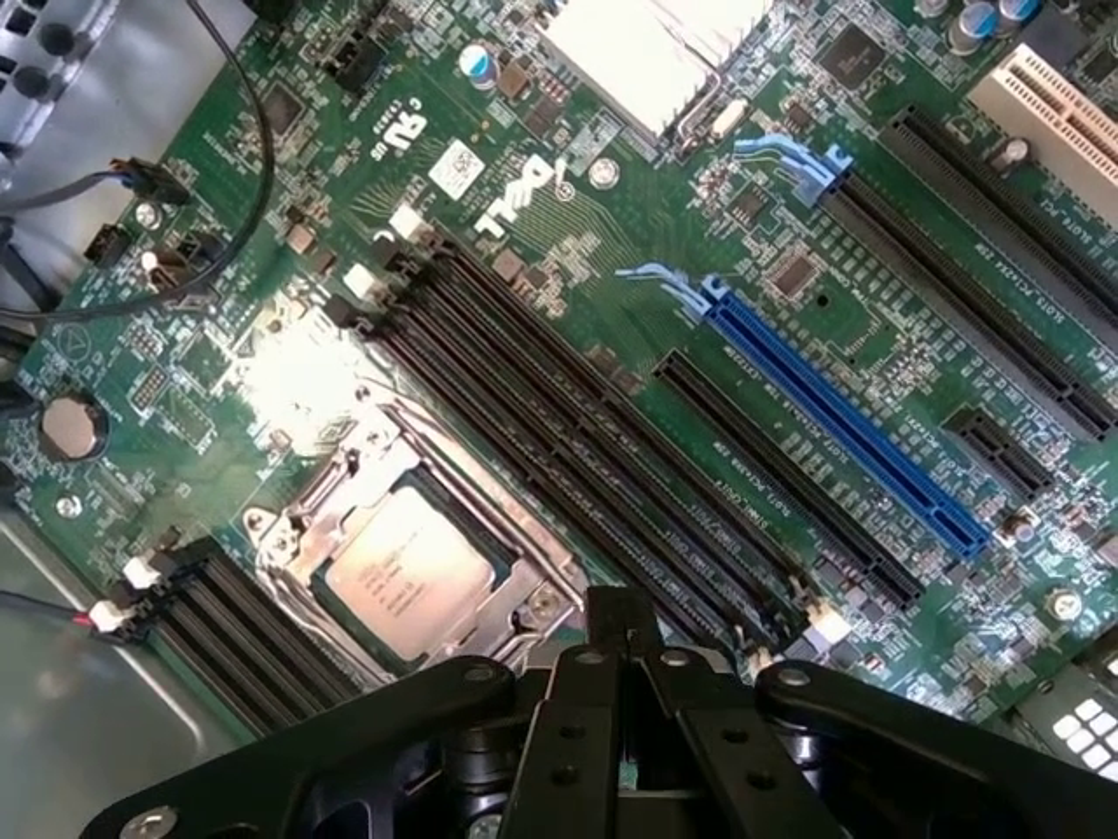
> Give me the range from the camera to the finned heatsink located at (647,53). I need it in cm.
Around 17.0 cm.
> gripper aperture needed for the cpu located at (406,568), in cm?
I'd put it at 3.9 cm.
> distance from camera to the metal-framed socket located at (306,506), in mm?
208 mm from the camera.
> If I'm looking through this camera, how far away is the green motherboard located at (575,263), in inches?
7.5 in, roughly.
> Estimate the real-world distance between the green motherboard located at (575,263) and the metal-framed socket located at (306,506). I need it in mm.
approx 108 mm
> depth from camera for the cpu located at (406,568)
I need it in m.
The cpu located at (406,568) sits about 0.202 m away.
